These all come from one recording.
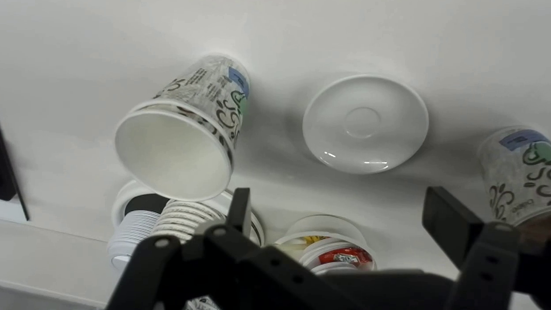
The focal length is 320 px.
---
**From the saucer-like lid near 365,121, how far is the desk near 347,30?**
3.7 inches

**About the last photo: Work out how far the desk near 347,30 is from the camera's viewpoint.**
11.1 inches

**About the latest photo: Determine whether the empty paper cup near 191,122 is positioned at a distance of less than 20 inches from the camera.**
yep

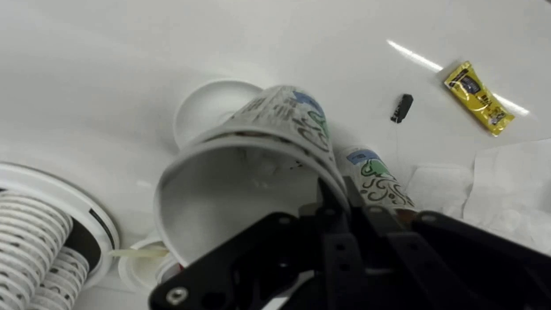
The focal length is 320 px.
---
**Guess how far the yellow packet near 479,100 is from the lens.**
13.3 inches

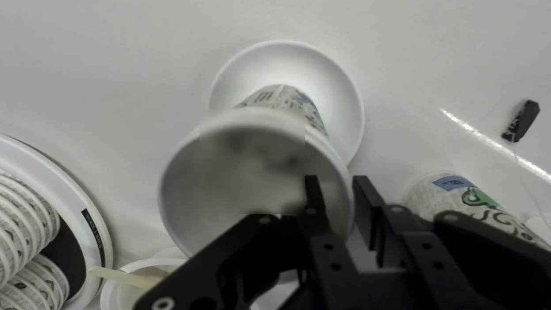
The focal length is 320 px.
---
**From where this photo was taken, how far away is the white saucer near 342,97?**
9.4 inches

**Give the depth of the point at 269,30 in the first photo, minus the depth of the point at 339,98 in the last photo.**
2.1 inches

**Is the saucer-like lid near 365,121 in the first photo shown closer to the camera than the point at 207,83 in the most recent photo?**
nope

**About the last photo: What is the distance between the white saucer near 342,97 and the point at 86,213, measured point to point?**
9.8 inches

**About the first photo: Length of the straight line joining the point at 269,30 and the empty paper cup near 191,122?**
5.2 inches

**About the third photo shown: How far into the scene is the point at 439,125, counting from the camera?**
9.9 inches

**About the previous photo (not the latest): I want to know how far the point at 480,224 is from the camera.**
17.5 inches

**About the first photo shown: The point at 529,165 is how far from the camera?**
10.5 inches

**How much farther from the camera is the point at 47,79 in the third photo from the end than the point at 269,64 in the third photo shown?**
5.5 inches

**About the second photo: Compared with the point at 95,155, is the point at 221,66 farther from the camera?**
nope

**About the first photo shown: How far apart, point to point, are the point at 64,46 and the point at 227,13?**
7.4 inches

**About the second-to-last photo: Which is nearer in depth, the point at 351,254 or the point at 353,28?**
the point at 351,254

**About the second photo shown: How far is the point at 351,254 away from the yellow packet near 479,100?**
12.6 inches

